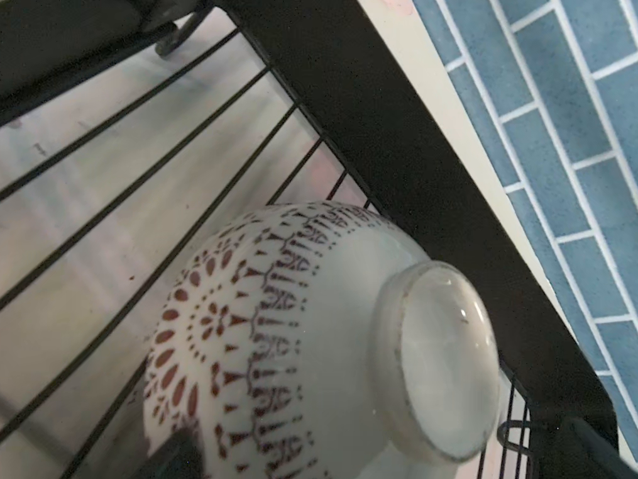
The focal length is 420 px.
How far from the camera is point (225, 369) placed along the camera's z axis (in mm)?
104

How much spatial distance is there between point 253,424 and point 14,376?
7.1 centimetres

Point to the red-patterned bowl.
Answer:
(281, 362)

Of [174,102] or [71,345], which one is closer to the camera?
[71,345]

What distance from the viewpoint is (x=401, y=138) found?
198mm

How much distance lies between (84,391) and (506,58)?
35.9 centimetres

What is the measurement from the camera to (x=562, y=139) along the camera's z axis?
1.125ft

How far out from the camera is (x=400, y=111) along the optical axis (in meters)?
0.190

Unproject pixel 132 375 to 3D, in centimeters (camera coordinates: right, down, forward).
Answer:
(-5.6, 3.9, 14.4)

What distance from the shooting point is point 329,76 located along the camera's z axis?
0.198 m

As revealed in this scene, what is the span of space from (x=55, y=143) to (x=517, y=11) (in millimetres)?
335

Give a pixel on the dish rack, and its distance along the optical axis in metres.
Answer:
[380,101], 0.193 metres

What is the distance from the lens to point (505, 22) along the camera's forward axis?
1.072 feet

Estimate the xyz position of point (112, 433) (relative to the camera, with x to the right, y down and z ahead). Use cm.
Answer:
(-5.9, 5.2, 13.8)

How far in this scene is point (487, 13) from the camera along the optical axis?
33.2cm

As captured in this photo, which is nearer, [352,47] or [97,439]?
[97,439]

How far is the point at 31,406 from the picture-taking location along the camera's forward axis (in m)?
0.128

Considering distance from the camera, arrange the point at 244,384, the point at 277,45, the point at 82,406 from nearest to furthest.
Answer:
1. the point at 244,384
2. the point at 82,406
3. the point at 277,45

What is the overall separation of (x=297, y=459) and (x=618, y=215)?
37.0 centimetres
